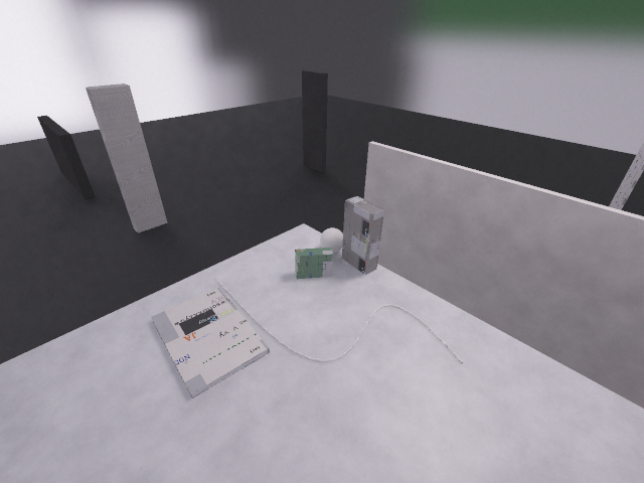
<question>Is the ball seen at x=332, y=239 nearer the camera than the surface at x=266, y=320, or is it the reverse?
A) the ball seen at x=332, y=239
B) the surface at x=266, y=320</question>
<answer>B</answer>
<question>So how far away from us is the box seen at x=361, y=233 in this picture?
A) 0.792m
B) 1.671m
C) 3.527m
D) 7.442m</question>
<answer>A</answer>
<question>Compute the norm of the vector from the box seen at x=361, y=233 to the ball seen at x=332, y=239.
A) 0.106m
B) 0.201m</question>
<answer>A</answer>
